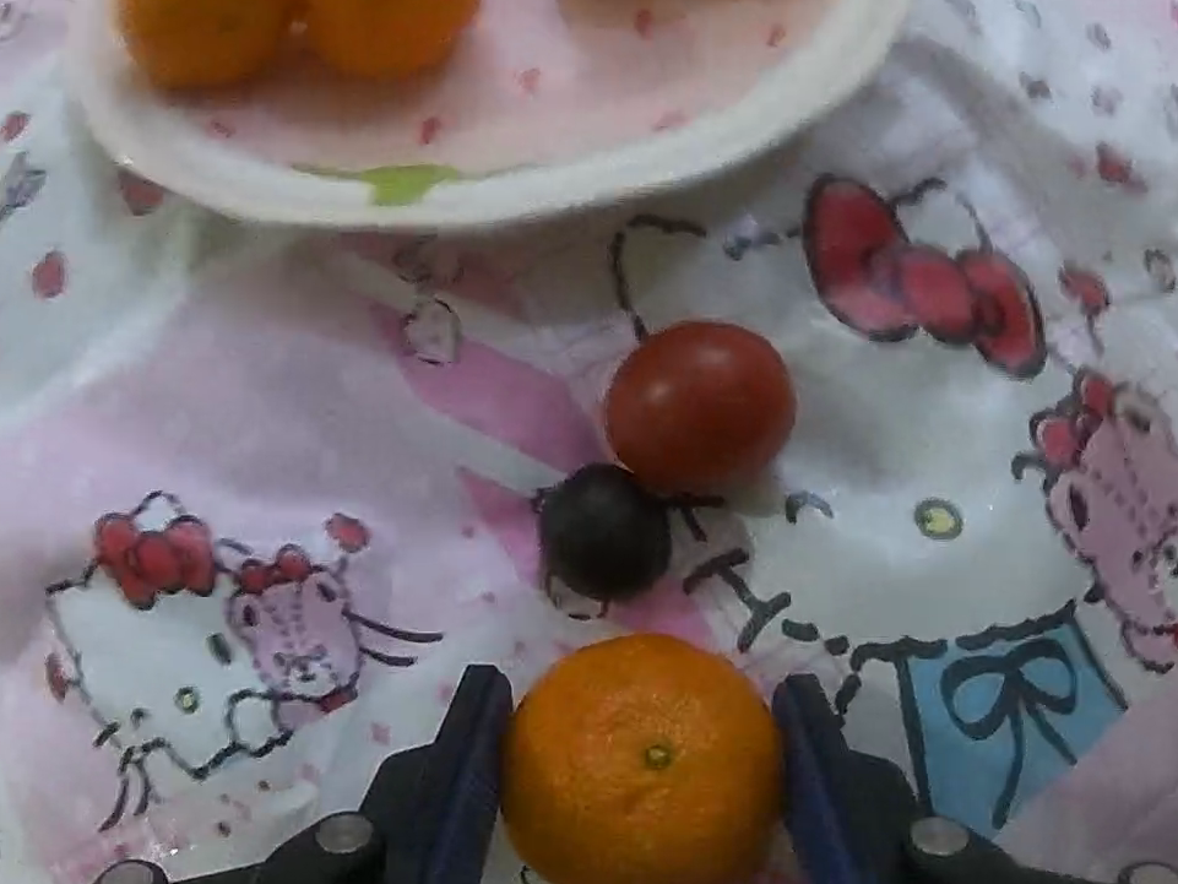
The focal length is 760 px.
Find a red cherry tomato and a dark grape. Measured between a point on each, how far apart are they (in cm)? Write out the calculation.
Red cherry tomato: at (699, 406), depth ≈ 12.2 cm
Dark grape: at (603, 529), depth ≈ 12.7 cm
Gap across the image ≈ 2.6 cm
Depth gap = 12.7 - 12.2 = 0.5 cm
Distance = sqrt(gap across the image^2 + depth gap^2) = sqrt(2.6^2 + 0.5^2) = 2.6 cm
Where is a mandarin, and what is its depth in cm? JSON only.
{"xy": [645, 774], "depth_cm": 9.7}
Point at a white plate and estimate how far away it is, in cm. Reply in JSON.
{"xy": [513, 193], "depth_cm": 11.4}
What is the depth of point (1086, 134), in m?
0.143
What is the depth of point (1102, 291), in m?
0.145
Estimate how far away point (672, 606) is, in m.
0.138
